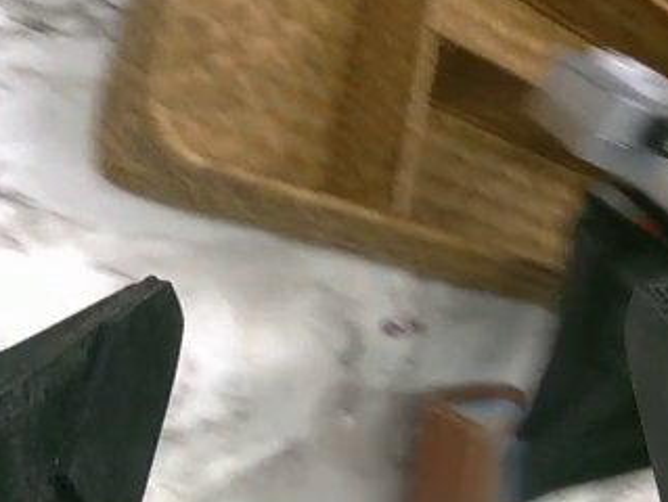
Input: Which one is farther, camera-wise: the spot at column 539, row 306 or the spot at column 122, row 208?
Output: spot at column 539, row 306
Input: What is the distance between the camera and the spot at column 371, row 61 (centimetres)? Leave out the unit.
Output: 34.8
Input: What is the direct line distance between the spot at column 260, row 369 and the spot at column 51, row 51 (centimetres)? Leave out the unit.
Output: 14.4
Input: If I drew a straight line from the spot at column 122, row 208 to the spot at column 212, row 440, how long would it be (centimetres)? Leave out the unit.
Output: 9.5
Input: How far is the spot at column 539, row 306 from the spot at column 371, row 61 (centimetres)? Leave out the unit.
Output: 16.8
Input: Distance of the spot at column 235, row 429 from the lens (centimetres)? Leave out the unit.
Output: 33.2
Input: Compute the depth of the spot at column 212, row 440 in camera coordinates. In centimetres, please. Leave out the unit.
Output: 32.7
